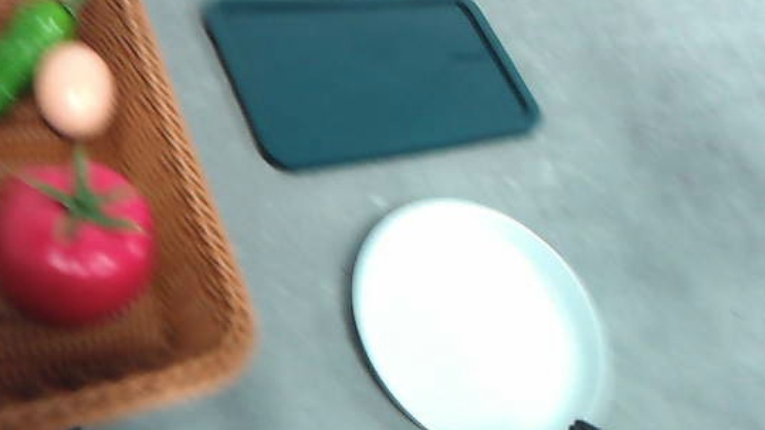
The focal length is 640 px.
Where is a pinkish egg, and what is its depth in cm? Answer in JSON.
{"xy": [77, 88], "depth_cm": 37.8}
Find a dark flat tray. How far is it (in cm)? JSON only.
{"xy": [366, 74], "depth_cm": 53.2}
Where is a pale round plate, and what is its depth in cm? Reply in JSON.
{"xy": [477, 327], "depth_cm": 45.0}
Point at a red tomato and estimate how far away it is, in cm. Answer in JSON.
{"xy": [73, 240], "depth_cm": 30.2}
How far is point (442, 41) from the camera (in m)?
0.58
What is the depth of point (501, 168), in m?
0.54
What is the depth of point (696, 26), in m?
0.75
